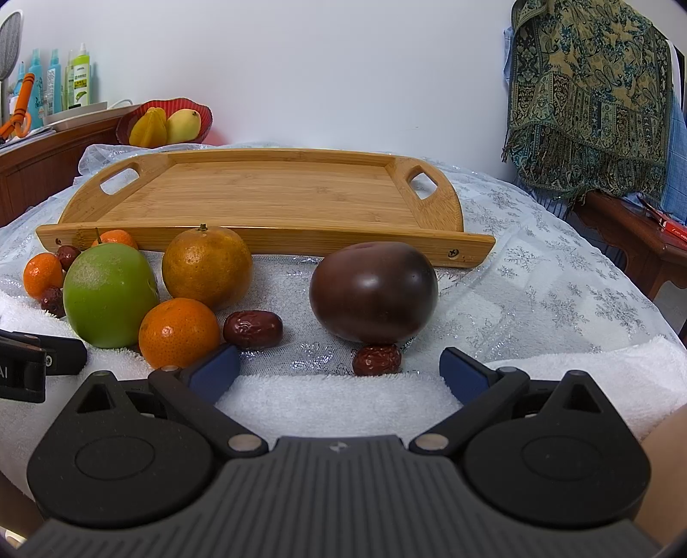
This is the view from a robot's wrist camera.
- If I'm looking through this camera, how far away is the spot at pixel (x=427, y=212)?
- approx. 10.4 inches
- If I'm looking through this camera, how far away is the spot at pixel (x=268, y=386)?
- approx. 5.0 inches
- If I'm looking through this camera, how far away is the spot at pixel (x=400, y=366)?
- approx. 5.9 inches
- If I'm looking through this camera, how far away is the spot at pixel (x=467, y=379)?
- approx. 4.2 inches
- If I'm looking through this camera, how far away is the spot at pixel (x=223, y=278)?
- approx. 6.2 inches
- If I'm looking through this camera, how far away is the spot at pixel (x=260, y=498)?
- approx. 1.6 inches
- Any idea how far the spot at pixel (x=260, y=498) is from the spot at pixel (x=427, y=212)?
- approx. 10.1 inches
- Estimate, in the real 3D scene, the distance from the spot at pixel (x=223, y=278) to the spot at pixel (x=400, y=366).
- approx. 3.9 inches
